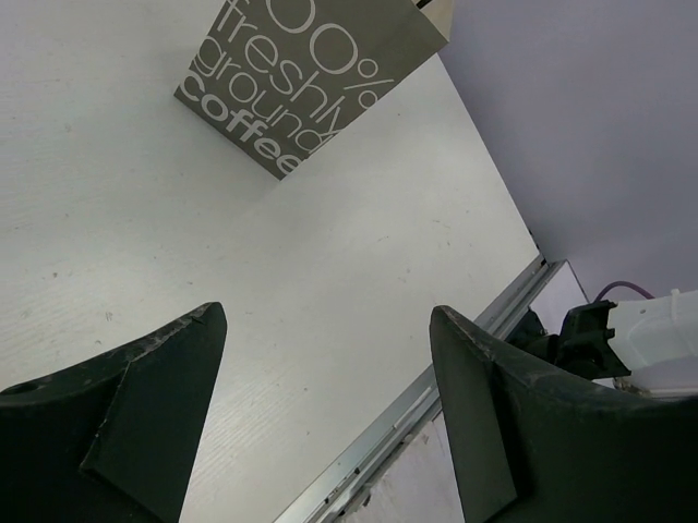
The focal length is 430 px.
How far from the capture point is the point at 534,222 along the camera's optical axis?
791 mm

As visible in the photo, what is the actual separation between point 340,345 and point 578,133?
0.55m

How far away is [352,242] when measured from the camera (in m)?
0.48

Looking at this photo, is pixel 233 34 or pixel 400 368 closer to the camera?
pixel 233 34

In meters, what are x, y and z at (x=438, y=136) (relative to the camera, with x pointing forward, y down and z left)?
(0.659, -0.199, -0.151)

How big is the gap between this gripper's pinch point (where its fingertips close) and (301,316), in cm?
26.8

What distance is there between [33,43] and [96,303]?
0.21 m

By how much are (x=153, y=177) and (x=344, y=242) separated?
0.20 meters

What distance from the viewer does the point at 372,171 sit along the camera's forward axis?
0.54m

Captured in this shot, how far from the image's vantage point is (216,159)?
1.332ft

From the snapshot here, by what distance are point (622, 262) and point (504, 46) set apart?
1.372 ft

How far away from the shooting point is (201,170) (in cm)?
39.3

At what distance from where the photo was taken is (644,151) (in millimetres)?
649

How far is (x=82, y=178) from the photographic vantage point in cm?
32.8

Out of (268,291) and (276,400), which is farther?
(268,291)

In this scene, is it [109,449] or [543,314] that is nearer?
[109,449]

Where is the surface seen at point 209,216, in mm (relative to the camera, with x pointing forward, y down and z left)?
(385, -44, 118)

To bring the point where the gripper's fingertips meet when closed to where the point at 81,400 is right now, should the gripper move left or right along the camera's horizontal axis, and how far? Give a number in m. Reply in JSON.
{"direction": "left", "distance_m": 0.037}

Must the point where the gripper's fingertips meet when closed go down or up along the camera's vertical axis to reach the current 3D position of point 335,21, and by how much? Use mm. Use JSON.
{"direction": "up", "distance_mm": 185}

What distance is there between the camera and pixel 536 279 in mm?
734

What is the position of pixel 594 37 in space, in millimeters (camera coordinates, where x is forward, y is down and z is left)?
(632, -341, -379)

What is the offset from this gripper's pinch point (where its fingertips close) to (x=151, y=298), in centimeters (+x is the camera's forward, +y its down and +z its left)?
(18.5, 0.9, 14.3)

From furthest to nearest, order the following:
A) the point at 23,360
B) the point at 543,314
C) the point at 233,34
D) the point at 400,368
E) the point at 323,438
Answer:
the point at 543,314, the point at 400,368, the point at 323,438, the point at 233,34, the point at 23,360

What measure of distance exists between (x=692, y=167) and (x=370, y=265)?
518 mm

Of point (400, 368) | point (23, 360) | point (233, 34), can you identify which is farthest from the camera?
point (400, 368)

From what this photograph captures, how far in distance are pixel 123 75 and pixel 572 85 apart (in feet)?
2.12

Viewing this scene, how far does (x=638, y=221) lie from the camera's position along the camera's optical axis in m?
0.69
